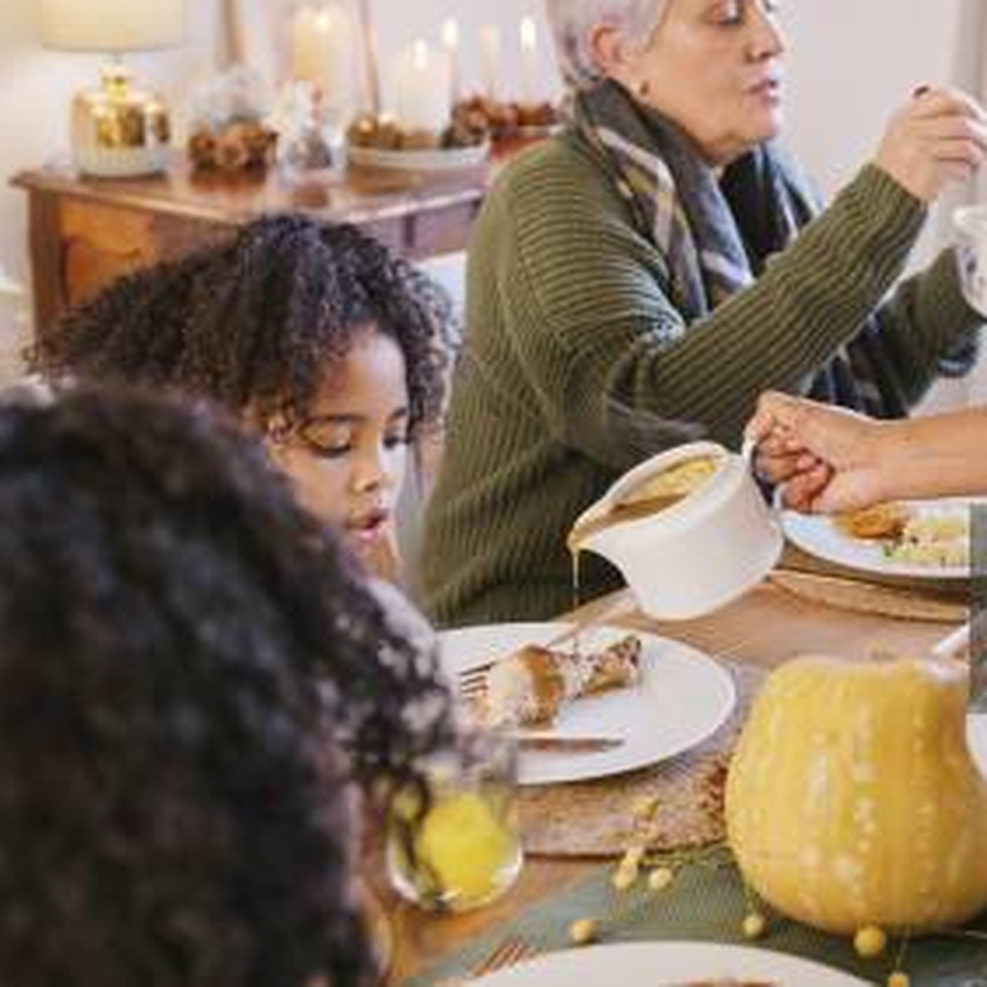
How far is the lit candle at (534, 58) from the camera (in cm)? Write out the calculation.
Edges: (530, 15), (532, 102)
Real span ≈ 15.6 cm
Span in pixels = √((532 - 530)² + (102 - 15)²) = 87 px
Focal length ≈ 2120 px
Depth = focal length × real span / span in pixels = 2120 × 15.6 / 87 = 380.1 cm
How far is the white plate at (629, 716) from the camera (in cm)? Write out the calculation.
Edges: (453, 675), (714, 658)
Real span ≈ 18.9 cm
Span in pixels = √((714 - 453)² + (675 - 658)²) = 262 px
Depth = focal length × real span / span in pixels = 2120 × 18.9 / 262 = 152.9 cm
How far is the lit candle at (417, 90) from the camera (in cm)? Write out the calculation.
Edges: (421, 38), (421, 129)
Real span ≈ 14.6 cm
Span in pixels = 129 - 38 = 91 px
Depth = focal length × real span / span in pixels = 2120 × 14.6 / 91 = 340.1 cm
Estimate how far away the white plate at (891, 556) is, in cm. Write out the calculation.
Edges: (786, 540), (971, 540)
Real span ≈ 16.1 cm
Span in pixels = 971 - 786 = 185 px
Depth = focal length × real span / span in pixels = 2120 × 16.1 / 185 = 184.5 cm
